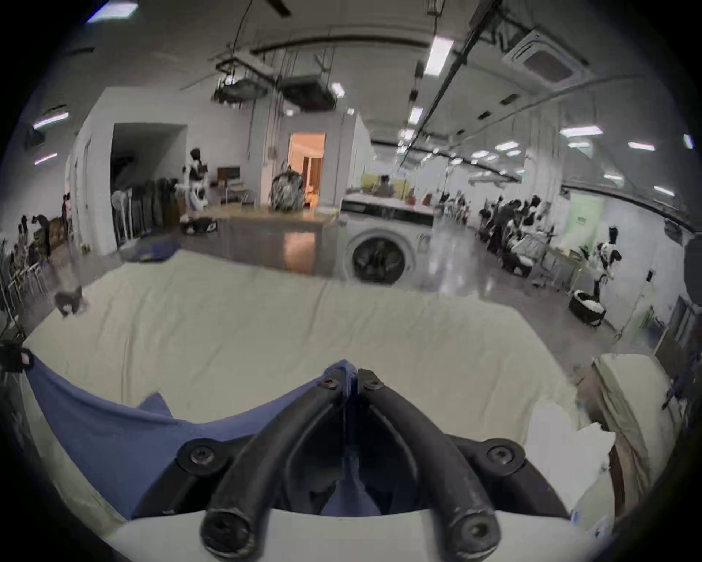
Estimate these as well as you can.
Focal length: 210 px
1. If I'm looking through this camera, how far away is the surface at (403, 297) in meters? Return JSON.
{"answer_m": 0.75}
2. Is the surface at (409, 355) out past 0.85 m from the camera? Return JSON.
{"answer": false}
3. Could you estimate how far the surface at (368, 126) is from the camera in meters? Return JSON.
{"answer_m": 6.04}
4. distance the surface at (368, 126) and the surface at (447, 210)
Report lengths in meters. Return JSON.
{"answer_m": 4.07}
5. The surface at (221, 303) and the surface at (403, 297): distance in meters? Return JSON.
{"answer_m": 0.64}
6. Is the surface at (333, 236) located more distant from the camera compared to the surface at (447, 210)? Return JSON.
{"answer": false}
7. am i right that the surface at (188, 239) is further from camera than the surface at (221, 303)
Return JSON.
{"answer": true}
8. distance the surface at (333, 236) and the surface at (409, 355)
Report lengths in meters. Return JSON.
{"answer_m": 0.97}
